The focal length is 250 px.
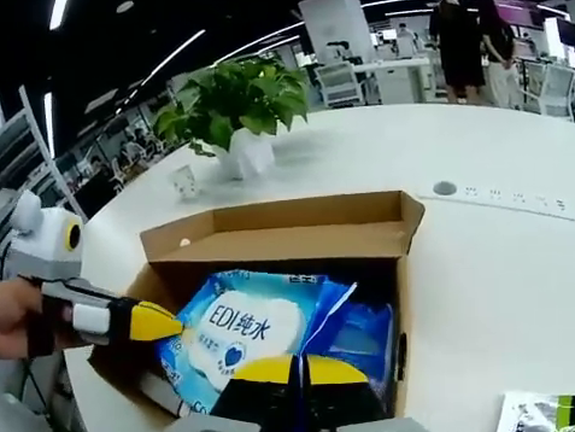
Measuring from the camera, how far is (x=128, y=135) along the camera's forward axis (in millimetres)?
4967

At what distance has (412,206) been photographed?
0.20 meters

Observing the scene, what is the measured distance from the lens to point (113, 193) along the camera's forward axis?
85.64 inches

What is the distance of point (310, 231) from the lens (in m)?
0.32

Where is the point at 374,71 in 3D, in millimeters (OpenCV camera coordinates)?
(978, -1697, 2504)

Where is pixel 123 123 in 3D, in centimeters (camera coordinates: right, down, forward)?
(-384.6, -223.5, 481.9)

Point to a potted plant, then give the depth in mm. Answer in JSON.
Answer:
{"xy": [245, 150], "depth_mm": 589}

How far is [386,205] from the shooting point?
0.31 meters

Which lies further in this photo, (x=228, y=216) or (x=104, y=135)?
(x=104, y=135)

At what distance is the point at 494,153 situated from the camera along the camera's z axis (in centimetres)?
38.2

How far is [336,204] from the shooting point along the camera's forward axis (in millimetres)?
334

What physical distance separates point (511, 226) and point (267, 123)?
0.50 meters

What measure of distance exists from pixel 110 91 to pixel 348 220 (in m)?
6.31

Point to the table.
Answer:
(528,274)

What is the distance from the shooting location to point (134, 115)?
491.0 centimetres

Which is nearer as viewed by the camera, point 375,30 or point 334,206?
point 334,206

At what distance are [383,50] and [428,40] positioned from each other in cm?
110.0

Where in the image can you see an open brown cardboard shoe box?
(298, 241)

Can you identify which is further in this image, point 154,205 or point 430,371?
point 154,205

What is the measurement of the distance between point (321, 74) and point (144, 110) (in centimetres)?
449.0

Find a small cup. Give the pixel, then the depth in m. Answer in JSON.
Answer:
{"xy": [185, 181], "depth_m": 0.650}
